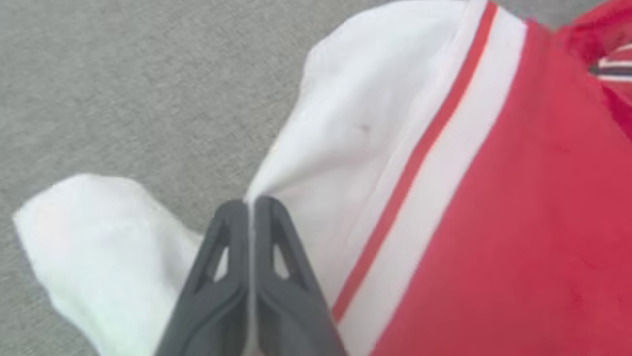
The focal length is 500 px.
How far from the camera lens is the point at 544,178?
130mm

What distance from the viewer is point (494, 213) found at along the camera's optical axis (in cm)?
12.4

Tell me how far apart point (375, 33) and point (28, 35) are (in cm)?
19.7

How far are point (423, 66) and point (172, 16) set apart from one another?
0.516ft

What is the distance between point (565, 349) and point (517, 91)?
65 millimetres

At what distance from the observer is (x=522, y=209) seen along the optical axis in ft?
0.41

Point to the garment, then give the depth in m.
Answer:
(542, 255), 0.124 m

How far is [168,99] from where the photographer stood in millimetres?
215

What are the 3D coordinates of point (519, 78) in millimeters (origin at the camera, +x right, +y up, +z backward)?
(53, 26, -133)

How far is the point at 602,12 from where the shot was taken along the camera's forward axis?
0.20 m

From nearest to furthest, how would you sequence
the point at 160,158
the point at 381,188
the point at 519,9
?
the point at 381,188 → the point at 160,158 → the point at 519,9

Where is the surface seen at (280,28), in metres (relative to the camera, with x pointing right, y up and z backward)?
(-0.017, 0.071, -0.232)

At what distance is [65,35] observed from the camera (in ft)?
0.78

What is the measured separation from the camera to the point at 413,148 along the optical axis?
12.3cm

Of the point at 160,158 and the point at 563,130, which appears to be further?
the point at 160,158

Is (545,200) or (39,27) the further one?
(39,27)

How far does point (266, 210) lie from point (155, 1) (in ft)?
0.62

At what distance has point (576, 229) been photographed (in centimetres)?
12.8
